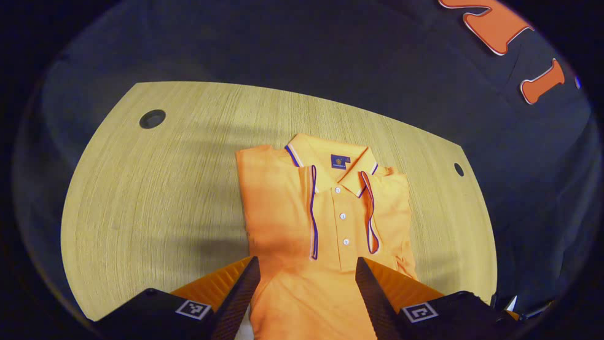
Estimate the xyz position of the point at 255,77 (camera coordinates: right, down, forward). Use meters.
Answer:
(-0.105, -0.239, 0.392)

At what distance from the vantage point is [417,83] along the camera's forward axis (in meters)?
0.358

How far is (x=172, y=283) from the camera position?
0.530 feet

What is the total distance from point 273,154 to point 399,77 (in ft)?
1.096

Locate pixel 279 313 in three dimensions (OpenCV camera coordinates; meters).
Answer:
(-0.029, 0.193, 0.175)

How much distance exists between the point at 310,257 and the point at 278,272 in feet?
0.165

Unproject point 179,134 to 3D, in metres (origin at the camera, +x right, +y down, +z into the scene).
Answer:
(-0.216, -0.073, 0.295)

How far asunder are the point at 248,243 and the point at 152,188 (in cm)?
17.0

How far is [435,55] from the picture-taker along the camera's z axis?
0.865 ft

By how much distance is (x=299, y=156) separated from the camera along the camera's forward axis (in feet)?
1.095

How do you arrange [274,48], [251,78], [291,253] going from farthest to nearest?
[251,78] > [274,48] > [291,253]

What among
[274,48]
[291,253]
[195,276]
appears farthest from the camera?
[274,48]

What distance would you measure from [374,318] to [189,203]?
254mm

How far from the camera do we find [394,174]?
14.23 inches

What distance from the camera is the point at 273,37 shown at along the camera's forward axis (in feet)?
0.952

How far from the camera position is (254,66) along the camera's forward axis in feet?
1.179

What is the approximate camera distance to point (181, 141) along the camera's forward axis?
0.951ft

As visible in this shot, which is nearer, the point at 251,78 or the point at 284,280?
the point at 284,280

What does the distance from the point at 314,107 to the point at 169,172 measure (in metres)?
0.333

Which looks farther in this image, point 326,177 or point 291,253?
point 326,177

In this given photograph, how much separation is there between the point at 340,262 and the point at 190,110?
0.404 meters

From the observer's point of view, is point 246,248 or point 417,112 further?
point 417,112

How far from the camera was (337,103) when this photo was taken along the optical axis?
462 mm
